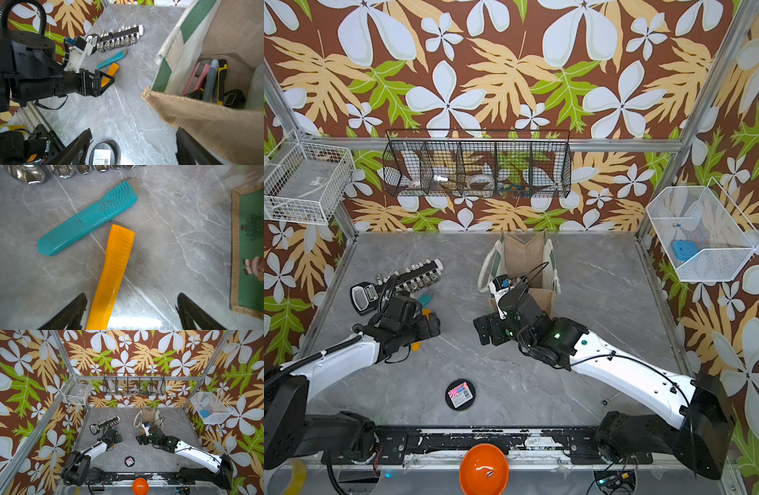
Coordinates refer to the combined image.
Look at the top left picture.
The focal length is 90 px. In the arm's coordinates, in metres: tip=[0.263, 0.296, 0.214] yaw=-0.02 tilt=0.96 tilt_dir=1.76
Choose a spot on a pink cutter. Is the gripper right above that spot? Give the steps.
Pink cutter: pixel (195, 80)
Going straight down, the gripper lands at: (151, 133)
Gap right in the picture ≈ 0.141 m
Gap up in the picture ≈ 0.129 m
Picture right, in the arm's axes = (cos(yaw), sin(yaw)) = (cos(-0.02), sin(-0.02)) = (1.000, -0.020)
Picture up, in the arm's axes = (-sin(yaw), cos(yaw)) = (0.020, 1.000)
Move = gap right · picture right + gap up · picture up = 0.141 · (1.000, -0.020) + 0.129 · (0.020, 1.000) = (0.144, 0.126) m
Target = tip + move = (0.263, 0.296) + (0.144, 0.126) = (0.407, 0.422) m
Distance to move = √(0.144² + 0.126²) = 0.191 m
Lined up (within 0.02 m)? 0.191 ≥ 0.02, so no
